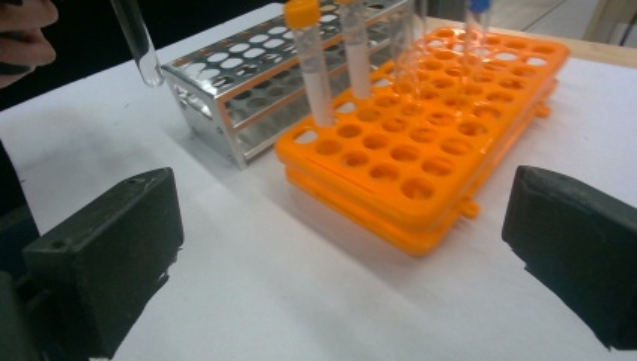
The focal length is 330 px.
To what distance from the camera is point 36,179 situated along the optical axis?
1.050ft

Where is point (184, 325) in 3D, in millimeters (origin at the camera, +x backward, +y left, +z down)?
(-193, 79, 86)

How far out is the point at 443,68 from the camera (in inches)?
10.80

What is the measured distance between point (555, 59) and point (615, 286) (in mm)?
270

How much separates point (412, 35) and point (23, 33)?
0.286 m

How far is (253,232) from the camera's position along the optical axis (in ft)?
0.780

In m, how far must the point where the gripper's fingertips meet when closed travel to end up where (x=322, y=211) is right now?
0.132

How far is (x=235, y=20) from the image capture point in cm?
60.7

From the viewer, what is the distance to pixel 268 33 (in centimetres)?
31.9

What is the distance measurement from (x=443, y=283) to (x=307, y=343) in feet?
0.282

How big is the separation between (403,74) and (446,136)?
6.7 centimetres

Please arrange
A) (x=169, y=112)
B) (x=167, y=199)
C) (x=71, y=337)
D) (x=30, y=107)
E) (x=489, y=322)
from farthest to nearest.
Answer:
1. (x=30, y=107)
2. (x=169, y=112)
3. (x=489, y=322)
4. (x=167, y=199)
5. (x=71, y=337)

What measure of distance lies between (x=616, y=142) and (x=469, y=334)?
21.2cm

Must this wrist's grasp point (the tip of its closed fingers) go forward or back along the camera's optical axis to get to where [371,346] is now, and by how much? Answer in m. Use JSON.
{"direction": "forward", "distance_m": 0.059}

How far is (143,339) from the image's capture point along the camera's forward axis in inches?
7.46

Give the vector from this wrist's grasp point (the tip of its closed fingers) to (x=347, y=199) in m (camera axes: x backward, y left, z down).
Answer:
(-0.085, -0.009, 0.005)

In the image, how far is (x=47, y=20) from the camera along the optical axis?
0.241 metres

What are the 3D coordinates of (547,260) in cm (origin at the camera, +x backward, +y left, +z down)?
(-7.5, -5.3, 1.9)

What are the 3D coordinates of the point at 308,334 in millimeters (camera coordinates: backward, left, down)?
(-180, 5, 85)

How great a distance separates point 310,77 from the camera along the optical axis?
21.2 centimetres

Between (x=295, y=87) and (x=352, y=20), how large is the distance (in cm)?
9.0

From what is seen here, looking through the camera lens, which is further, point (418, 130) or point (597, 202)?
point (418, 130)

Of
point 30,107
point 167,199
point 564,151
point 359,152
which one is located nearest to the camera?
point 167,199

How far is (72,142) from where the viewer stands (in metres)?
0.363

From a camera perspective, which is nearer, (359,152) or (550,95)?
(359,152)

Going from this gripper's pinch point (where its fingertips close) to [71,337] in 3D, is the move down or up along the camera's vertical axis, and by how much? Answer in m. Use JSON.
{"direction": "down", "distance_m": 0.021}

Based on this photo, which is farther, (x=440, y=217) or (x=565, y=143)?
(x=565, y=143)
